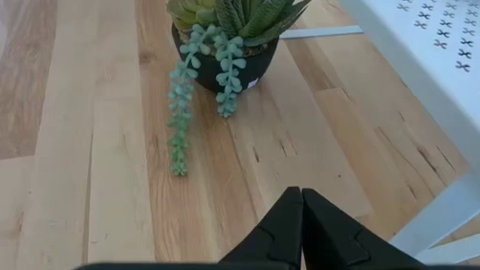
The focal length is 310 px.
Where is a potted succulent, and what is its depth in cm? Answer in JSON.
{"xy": [229, 25], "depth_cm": 26.0}
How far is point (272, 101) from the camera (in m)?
0.328
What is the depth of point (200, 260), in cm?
22.1
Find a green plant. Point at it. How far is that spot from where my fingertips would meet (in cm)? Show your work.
Where the fingertips would meet: at (302, 201), depth ≈ 10.9 cm
Green plant: at (257, 11), depth ≈ 25.0 cm
Forward = object depth - fingertip depth = 25.0 - 10.9 = 14.1 cm
Right of the fingertips ≈ -2.2 cm
Down from the fingertips ≈ -12.8 cm
Total distance = sqrt(forward^2 + right^2 + down^2) = sqrt(14.1^2 + (-2.2)^2 + (-12.8)^2) = 19.2 cm
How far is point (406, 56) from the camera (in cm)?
13.7
